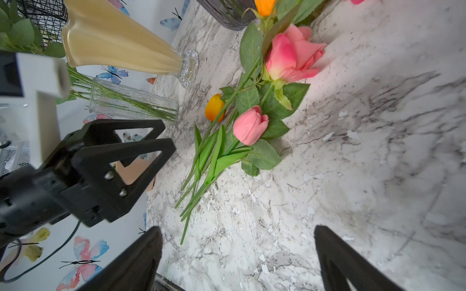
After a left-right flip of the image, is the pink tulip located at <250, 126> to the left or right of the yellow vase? left
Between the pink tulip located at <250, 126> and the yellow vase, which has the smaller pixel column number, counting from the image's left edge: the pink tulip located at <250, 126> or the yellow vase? the yellow vase
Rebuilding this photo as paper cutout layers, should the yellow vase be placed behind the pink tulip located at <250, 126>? yes
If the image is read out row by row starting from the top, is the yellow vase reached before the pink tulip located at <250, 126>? yes
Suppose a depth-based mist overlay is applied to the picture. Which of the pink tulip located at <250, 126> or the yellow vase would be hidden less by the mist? the pink tulip
